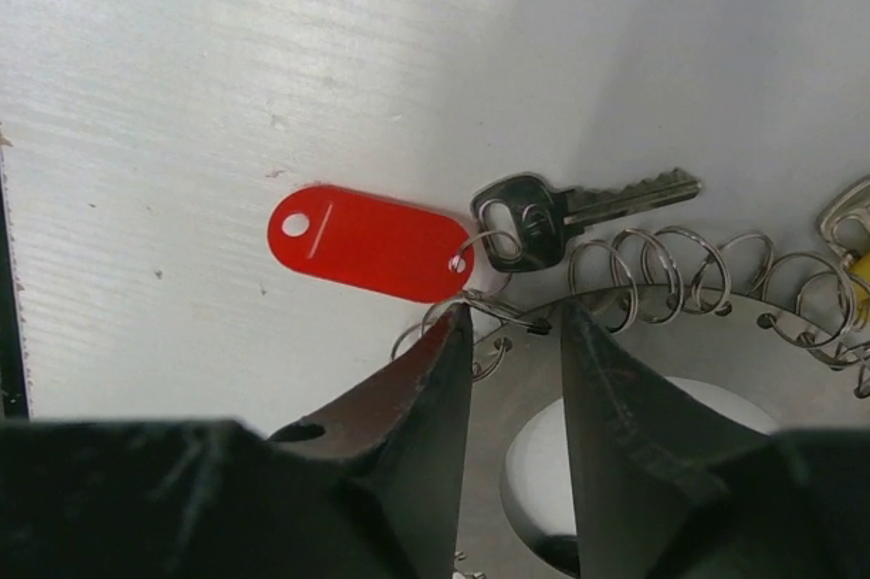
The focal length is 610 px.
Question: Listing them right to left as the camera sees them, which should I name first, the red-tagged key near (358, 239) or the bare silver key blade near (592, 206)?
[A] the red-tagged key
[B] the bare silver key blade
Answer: B

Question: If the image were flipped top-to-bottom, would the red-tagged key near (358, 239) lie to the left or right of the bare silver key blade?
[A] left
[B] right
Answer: A

